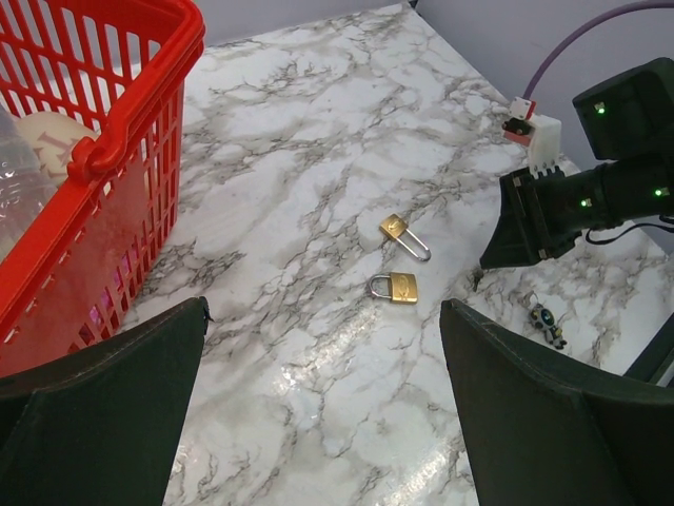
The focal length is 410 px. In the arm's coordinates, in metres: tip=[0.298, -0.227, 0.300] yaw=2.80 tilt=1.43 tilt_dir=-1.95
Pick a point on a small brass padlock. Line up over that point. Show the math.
Small brass padlock: at (403, 292)
Going straight down, the gripper lands at: (264, 431)
Gap right in the picture ≈ 0.145 m
Gap up in the picture ≈ 0.151 m
Picture right, in the arm's axes = (cos(yaw), sin(yaw)) = (cos(2.80), sin(2.80)) = (-0.942, 0.335)
Picture up, in the arm's axes = (-sin(yaw), cos(yaw)) = (-0.335, -0.942)
Move = gap right * picture right + gap up * picture up = 0.145 * (-0.942, 0.335) + 0.151 * (-0.335, -0.942) = (-0.187, -0.094) m
Goal = tip + move = (0.298, -0.227) + (-0.187, -0.094) = (0.111, -0.321) m
Distance to move = sqrt((-0.187)^2 + (-0.094)^2) = 0.209 m
Lined up before moving (within 0.02 m)? 0.209 >= 0.02, so no
